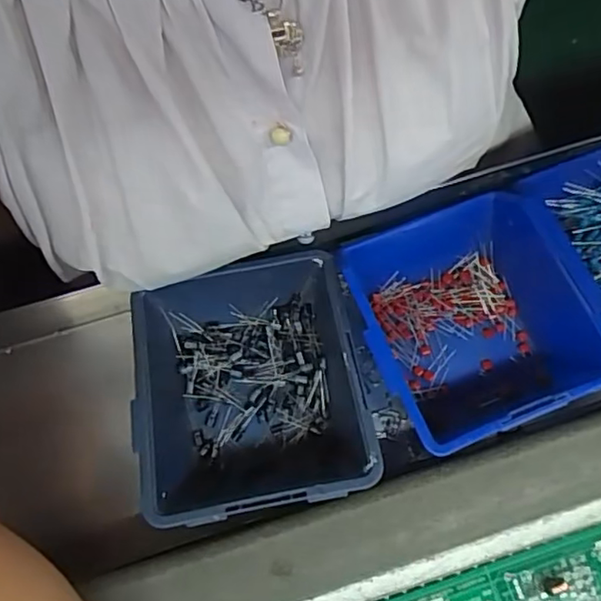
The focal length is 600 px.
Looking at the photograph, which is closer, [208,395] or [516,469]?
[516,469]

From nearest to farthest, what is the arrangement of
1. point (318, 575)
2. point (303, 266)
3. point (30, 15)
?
1. point (30, 15)
2. point (318, 575)
3. point (303, 266)

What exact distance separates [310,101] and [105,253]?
12.2 centimetres

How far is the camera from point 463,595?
11.60 inches

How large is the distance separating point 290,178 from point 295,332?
11.2cm

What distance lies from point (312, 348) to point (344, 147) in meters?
0.132

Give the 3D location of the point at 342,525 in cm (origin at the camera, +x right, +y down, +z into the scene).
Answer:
(2.1, 10.9, 29.4)

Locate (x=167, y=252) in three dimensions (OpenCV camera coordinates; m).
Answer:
(-0.067, -0.024, 0.302)

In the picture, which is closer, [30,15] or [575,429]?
[30,15]

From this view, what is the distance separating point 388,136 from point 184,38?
10.7 cm

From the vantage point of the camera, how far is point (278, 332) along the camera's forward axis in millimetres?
375

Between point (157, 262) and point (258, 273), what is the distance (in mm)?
75

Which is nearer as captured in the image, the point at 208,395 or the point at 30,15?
the point at 30,15

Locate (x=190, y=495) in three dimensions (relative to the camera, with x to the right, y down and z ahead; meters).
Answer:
(-0.063, 0.112, 0.346)

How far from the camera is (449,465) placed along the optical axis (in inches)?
11.88

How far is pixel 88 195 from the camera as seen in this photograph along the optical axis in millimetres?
261

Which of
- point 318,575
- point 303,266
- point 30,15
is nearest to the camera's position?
point 30,15

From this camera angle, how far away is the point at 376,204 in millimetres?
327

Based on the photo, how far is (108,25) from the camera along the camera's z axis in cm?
21.8

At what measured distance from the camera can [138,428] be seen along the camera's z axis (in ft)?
1.022

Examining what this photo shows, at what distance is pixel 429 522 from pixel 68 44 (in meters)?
0.260

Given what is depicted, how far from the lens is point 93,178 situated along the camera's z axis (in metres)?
0.257

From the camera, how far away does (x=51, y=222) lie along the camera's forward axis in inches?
11.33
